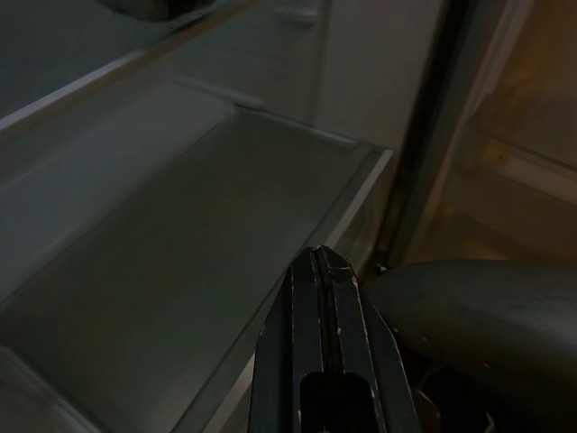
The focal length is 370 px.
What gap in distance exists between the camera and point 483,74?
15.32 inches

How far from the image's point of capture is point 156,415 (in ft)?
1.014

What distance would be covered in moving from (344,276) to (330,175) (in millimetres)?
417

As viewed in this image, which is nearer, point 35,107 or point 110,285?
point 35,107

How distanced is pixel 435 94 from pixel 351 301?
1.427ft

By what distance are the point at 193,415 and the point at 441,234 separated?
0.429m

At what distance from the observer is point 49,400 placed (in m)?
0.314

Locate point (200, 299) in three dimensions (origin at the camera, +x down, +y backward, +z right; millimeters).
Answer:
(87, -379, -96)

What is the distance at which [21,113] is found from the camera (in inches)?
6.60

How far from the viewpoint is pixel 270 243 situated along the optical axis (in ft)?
1.390

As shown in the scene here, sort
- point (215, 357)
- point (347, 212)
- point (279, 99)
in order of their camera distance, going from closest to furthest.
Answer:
point (215, 357) → point (347, 212) → point (279, 99)

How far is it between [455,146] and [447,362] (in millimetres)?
283

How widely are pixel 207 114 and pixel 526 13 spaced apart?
42.6 centimetres

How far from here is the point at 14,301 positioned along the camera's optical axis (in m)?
0.377

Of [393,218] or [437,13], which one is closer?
[437,13]

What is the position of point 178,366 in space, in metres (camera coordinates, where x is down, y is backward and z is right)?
(0.139, -0.336, -0.105)

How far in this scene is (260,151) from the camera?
20.83 inches

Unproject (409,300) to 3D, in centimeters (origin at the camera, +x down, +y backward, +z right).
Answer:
(6.9, -29.5, 9.4)

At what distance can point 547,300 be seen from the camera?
21.7cm

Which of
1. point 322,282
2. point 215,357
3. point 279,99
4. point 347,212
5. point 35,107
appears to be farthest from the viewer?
point 279,99

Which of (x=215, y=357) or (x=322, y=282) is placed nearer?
(x=322, y=282)

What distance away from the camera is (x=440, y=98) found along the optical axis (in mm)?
446
